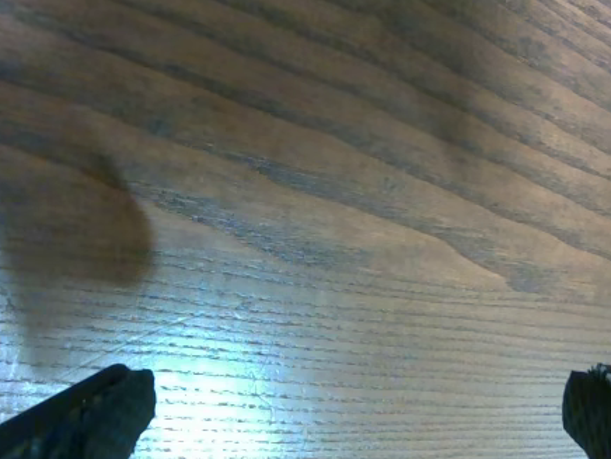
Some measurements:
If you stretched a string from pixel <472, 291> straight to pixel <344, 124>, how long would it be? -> Approx. 7.3cm
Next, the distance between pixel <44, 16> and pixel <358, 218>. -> Approx. 8.7cm
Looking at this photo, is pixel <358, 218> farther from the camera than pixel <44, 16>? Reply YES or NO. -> YES
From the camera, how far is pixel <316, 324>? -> Approx. 13.8cm
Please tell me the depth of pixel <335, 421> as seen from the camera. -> Approx. 14.8cm
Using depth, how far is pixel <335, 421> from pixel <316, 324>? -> Approx. 3.6cm
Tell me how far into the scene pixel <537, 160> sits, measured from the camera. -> Approx. 14.4cm
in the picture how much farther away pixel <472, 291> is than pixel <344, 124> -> Approx. 2.5cm
